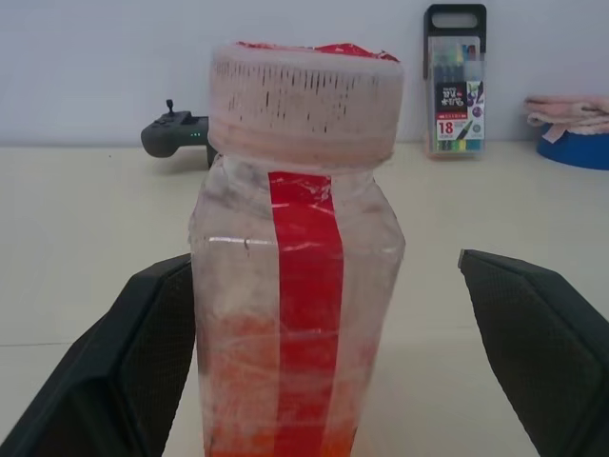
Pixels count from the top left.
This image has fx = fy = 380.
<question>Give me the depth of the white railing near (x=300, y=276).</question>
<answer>There isn't a white railing in this view.</answer>
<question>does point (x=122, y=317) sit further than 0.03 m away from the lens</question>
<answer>Yes.</answer>
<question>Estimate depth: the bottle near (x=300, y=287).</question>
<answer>Around 0.067 m.</answer>
